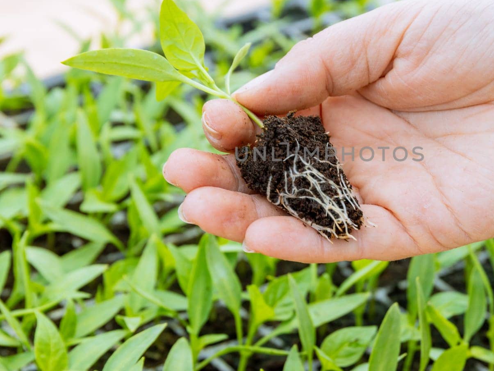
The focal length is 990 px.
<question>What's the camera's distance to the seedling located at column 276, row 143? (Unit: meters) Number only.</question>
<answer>0.358</answer>
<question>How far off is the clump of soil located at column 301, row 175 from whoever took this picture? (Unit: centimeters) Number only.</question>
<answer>35.1</answer>
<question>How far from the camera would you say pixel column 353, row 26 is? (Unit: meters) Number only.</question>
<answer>0.376</answer>
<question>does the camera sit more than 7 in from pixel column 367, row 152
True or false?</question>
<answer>true</answer>
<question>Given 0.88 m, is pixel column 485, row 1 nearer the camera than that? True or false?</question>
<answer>true</answer>
